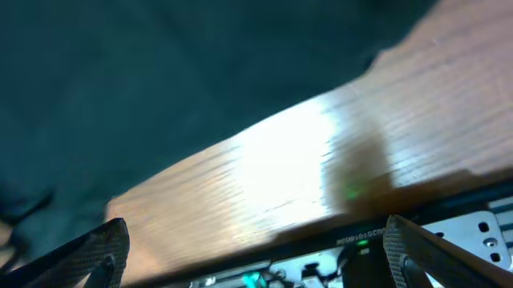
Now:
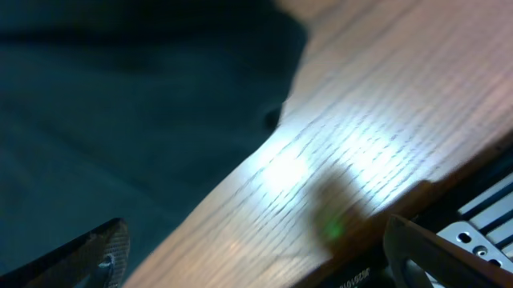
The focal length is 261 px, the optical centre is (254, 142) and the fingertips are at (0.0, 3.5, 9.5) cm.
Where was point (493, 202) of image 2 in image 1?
out of view
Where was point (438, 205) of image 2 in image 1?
[469, 195]
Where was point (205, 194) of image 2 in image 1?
[263, 117]
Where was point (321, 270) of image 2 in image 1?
[333, 220]
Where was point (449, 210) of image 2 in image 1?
[479, 201]
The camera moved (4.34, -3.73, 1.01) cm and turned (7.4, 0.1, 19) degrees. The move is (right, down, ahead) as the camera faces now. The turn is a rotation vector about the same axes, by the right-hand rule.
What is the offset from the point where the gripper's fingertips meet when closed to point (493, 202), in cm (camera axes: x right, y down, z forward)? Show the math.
Match in image 1: out of view, so can't triangulate
Depth by eye ≈ 17.9 cm
Right of the camera ≈ 16.6 cm
Down from the camera ≈ 4.2 cm
From the fingertips = (right, down, depth) - fingertips = (16.6, 4.2, 17.9) - (0.0, 3.5, 9.5) = (16.6, 0.7, 8.4) cm
Would closing now pinch that exact spot? no
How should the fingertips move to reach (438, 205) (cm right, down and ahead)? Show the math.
Match in image 1: (469, 195)
Lens distortion: small
Corrected for the turn = (469, 195) rotated by (-7.4, -0.1, -19) degrees = (483, 155)
Shift in y = 155 - 205 = -50 px
Pixels from centre = 155 - 142 = 13 px
Depth = (focal length * move down - pixels from centre * move ahead) / shift = (261 * (-3.73) - 13 * 1.01) / (-50) = (-973.53 - 13.13) / (-50) = -986.66 / (-50) = 19.7 cm
Right of the camera ≈ 14.1 cm
Down from the camera ≈ 4.8 cm
From the fingertips = (right, down, depth) - fingertips = (14.1, 4.8, 19.7) - (0.0, 3.5, 9.5) = (14.1, 1.3, 10.2) cm
Would closing now pinch that exact spot? no
